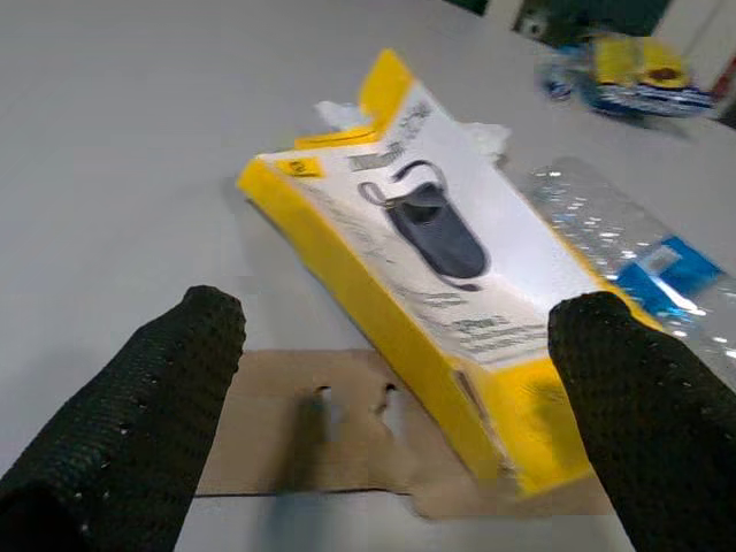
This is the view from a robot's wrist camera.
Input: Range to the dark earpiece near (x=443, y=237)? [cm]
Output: The dark earpiece near (x=443, y=237) sits about 20.8 centimetres away.
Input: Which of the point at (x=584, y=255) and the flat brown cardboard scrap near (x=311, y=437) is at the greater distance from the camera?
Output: The point at (x=584, y=255).
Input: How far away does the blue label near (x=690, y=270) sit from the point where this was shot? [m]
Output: I'd estimate 0.187 metres.
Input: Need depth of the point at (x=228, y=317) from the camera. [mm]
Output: It's roughly 89 millimetres from the lens.
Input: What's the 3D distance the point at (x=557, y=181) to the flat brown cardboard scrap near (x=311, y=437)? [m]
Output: Looks like 0.164 metres.
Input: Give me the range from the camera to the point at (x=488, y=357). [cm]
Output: The depth is 15.2 centimetres.
